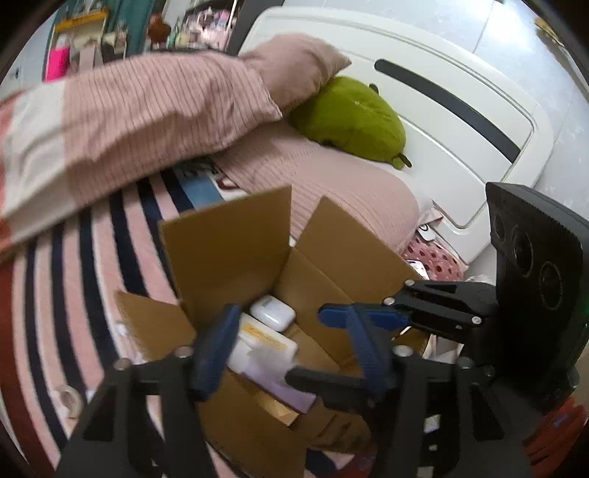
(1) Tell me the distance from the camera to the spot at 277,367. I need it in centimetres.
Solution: 22.5 cm
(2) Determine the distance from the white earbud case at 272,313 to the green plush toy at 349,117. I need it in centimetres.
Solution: 48.7 cm
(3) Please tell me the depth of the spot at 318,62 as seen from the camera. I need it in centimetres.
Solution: 40.1 cm
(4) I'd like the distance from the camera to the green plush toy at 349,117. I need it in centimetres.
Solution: 48.2 cm
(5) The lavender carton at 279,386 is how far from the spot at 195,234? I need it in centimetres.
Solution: 17.2 cm
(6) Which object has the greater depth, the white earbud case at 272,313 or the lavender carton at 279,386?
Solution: The white earbud case
